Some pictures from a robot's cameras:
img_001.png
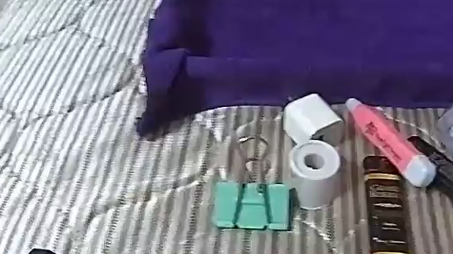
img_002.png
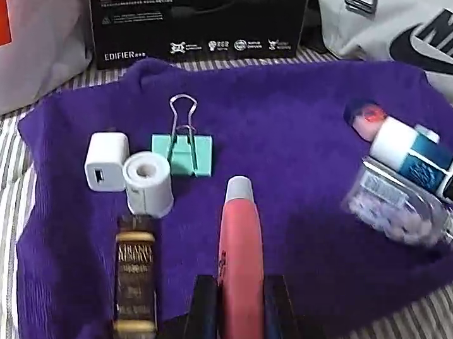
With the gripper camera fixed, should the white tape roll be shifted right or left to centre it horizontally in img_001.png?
left
